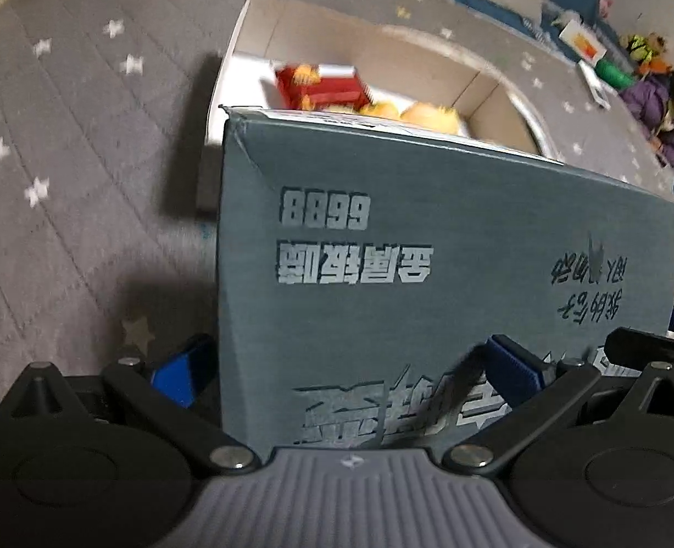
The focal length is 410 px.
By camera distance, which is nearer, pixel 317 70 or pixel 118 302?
pixel 118 302

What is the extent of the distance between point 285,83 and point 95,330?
9.16 inches

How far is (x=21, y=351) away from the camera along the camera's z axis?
0.178m

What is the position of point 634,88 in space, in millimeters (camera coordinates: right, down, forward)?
(1262, -761, 1263)

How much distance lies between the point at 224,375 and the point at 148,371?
0.073 feet

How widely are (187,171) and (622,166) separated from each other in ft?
2.155

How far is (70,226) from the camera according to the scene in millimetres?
218

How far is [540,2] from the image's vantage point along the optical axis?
5.385 ft

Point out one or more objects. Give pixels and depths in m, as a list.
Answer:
- open white box (255, 33): 0.309 m
- grey star-print tablecloth (40, 159): 0.226 m
- grey lid (449, 245): 0.128 m

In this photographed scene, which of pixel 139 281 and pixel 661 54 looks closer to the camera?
pixel 139 281

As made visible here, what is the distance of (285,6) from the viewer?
11.36 inches

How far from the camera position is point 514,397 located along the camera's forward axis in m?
0.115

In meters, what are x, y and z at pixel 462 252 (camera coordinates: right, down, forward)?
(0.041, -0.007, 0.130)

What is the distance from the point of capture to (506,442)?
65 mm

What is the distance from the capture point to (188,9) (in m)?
0.341

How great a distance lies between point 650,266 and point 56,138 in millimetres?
394

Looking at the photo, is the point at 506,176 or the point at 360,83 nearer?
the point at 506,176

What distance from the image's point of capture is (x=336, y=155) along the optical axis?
0.108m
